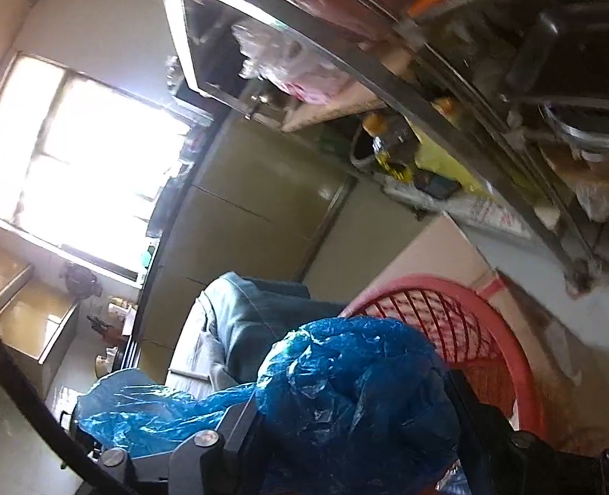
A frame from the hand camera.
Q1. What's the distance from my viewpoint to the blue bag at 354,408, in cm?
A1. 8.3 cm.

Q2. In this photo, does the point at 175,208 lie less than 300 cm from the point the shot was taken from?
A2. Yes.

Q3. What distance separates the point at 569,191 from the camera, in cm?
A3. 41.9 cm.

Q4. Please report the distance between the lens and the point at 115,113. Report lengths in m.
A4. 1.802 m.

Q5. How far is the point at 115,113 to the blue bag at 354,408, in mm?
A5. 2320 mm.

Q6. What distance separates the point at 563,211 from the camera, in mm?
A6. 412 mm.

